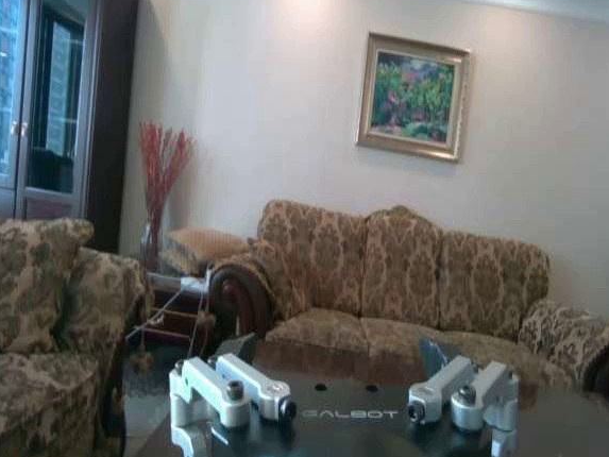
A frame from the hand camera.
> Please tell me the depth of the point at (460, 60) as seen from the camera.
2.65 metres
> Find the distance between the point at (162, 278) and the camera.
2.09 metres
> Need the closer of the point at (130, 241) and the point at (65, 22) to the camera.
the point at (65, 22)
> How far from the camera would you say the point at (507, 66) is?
2.65 metres
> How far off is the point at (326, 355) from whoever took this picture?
1.41 metres
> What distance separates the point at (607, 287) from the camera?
2.62 metres
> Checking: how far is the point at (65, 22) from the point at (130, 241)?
1.22 metres
